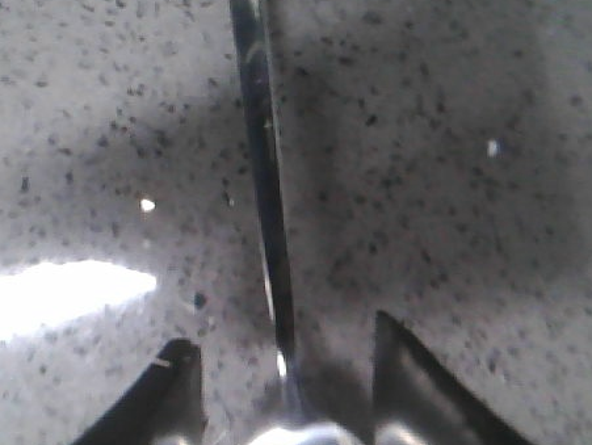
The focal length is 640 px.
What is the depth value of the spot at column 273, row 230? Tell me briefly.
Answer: Depth: 144mm.
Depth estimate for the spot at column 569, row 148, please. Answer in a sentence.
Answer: I'd say 145mm.
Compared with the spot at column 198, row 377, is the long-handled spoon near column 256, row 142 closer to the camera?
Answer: no
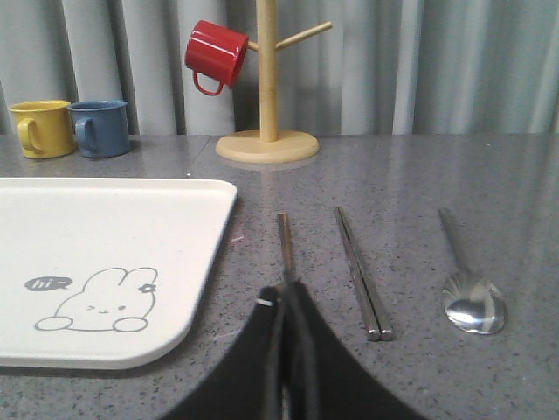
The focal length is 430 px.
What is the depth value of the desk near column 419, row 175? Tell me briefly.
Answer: Depth: 513mm.
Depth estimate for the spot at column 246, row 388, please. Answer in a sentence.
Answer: I'd say 69mm.
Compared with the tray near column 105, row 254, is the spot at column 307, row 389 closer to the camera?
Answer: yes
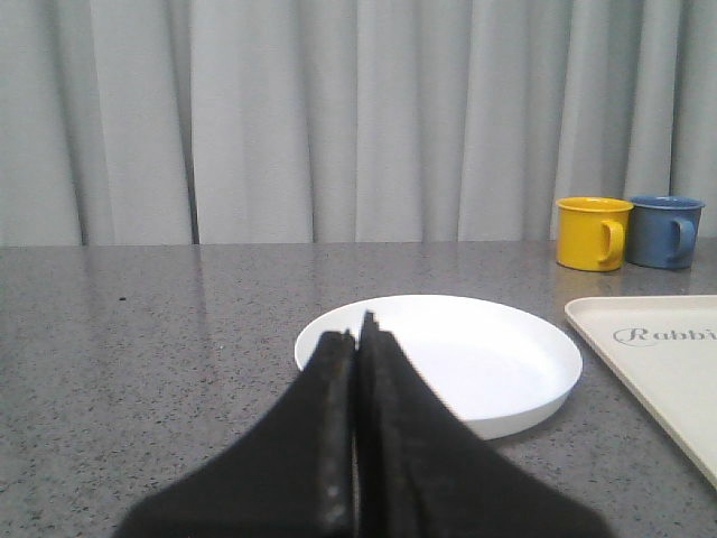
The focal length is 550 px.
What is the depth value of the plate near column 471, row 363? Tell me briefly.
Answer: Depth: 387mm.
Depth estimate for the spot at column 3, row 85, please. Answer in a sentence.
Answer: I'd say 675mm.
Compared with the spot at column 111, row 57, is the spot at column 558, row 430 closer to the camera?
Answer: yes
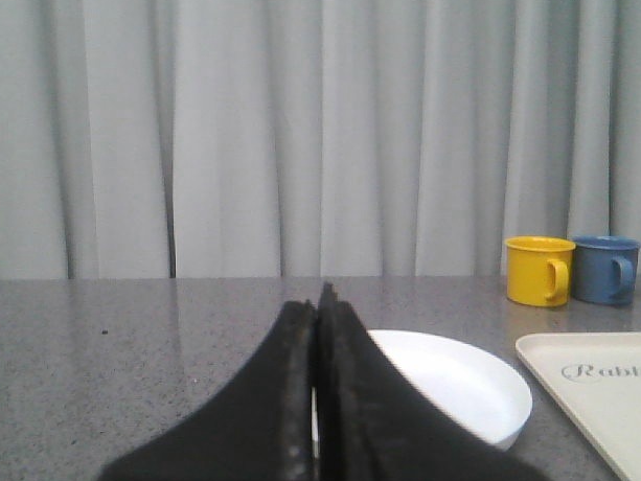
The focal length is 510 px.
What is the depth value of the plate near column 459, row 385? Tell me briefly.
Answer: Depth: 404mm.
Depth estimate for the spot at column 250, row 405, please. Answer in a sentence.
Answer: I'd say 75mm.
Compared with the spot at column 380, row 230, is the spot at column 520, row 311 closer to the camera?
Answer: yes
